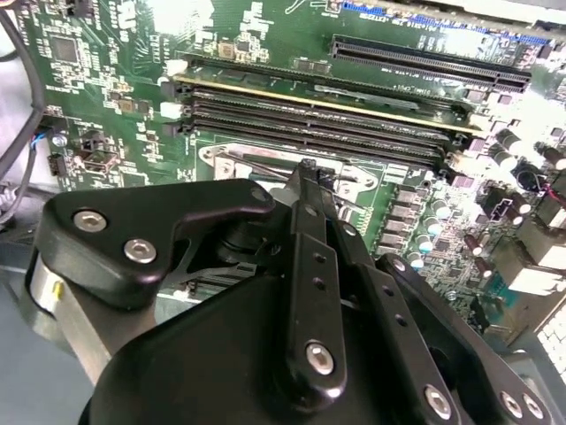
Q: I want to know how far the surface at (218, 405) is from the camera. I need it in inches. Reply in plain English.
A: Along the camera's viewing axis, the surface at (218, 405) is 2.2in out.
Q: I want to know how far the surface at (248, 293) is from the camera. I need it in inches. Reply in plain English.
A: Along the camera's viewing axis, the surface at (248, 293) is 3.1in out.
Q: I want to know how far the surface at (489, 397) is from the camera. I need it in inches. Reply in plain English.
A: Along the camera's viewing axis, the surface at (489, 397) is 3.0in out.
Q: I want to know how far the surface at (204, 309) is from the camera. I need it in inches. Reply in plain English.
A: Along the camera's viewing axis, the surface at (204, 309) is 2.8in out.
